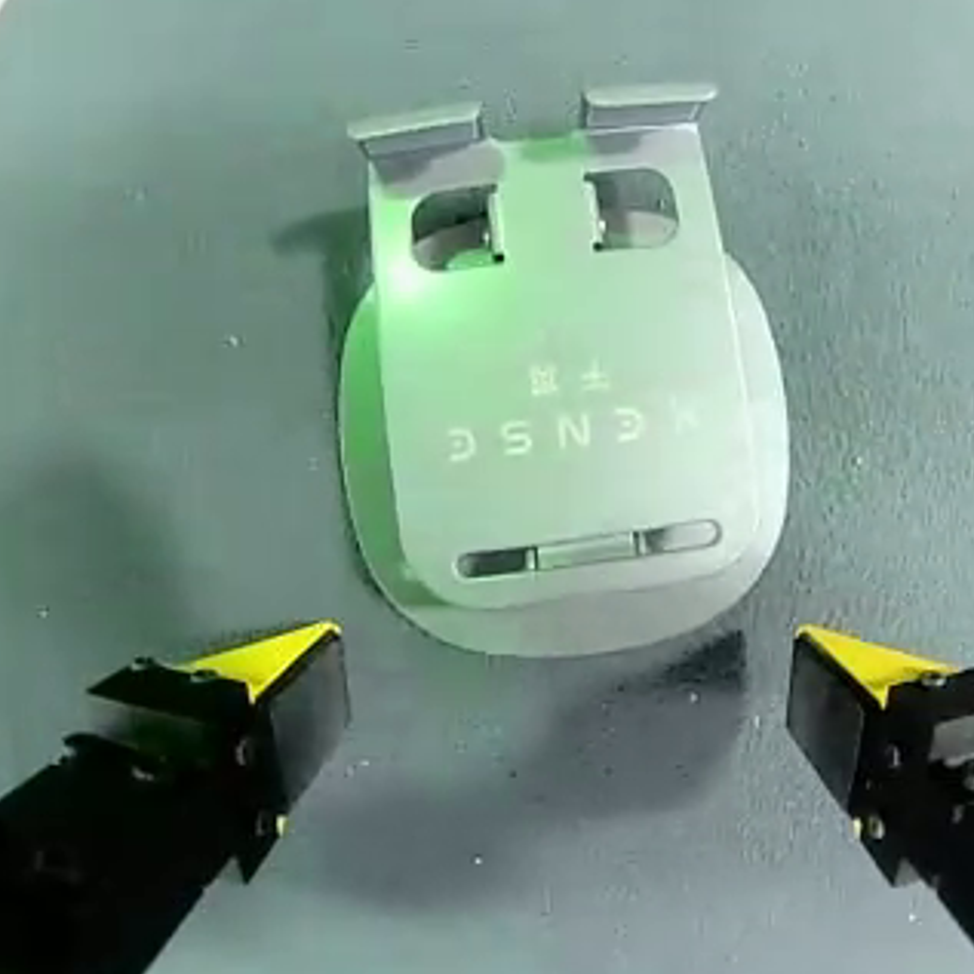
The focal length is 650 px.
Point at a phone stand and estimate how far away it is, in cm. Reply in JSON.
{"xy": [551, 407], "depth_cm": 10.2}
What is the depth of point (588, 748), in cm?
11.6
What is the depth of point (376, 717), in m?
0.12
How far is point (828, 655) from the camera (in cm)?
8.7
